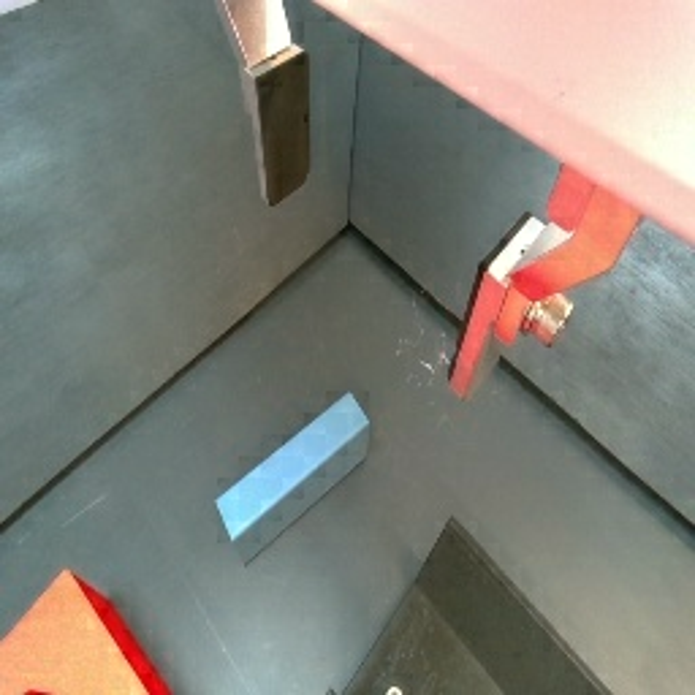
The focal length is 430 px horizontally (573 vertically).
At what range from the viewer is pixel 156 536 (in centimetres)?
28.0

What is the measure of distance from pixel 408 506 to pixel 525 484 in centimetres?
8.4

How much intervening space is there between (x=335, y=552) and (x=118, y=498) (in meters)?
0.153

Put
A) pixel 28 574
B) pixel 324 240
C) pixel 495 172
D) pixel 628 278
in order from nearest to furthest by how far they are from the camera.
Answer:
pixel 28 574 → pixel 628 278 → pixel 495 172 → pixel 324 240

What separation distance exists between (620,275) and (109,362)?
0.366 meters

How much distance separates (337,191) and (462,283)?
134 mm

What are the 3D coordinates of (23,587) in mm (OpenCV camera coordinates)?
(-199, 112, 265)

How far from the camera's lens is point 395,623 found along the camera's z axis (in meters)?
0.250

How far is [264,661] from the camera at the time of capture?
247 millimetres

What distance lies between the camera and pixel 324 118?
1.271 ft

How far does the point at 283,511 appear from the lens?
0.865 ft

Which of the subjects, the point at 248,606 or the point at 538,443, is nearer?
the point at 248,606

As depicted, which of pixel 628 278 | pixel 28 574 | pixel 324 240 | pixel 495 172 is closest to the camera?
pixel 28 574

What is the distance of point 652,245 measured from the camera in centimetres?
28.6

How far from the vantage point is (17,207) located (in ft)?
0.899

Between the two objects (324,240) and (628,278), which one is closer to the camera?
(628,278)

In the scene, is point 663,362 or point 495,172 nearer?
point 663,362

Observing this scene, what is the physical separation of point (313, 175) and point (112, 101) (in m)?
0.162

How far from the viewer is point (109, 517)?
0.286 meters

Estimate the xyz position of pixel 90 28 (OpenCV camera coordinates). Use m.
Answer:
(-0.172, -0.168, 0.292)

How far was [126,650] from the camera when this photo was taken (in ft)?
0.705

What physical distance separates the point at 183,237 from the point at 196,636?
0.693ft

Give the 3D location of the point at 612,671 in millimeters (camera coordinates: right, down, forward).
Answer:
(158, 140, 244)
